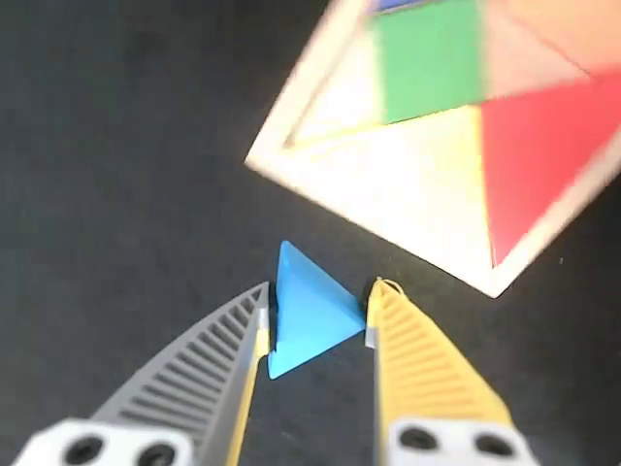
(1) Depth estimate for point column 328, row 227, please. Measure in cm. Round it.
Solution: About 19 centimetres.
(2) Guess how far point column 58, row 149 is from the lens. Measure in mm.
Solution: About 178 millimetres.
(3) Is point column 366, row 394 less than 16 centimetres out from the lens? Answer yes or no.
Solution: No.
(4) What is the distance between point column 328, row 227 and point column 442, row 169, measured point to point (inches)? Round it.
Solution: About 2 inches.
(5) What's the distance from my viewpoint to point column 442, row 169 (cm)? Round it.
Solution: About 17 centimetres.
